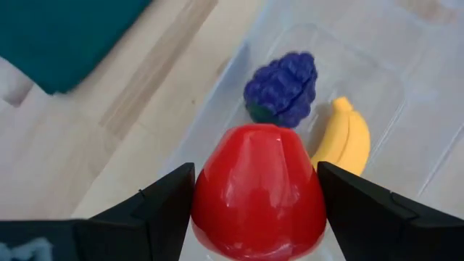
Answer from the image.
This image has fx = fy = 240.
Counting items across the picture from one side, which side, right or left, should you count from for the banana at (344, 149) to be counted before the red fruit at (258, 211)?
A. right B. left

A

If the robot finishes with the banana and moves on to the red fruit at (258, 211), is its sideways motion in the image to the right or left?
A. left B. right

A

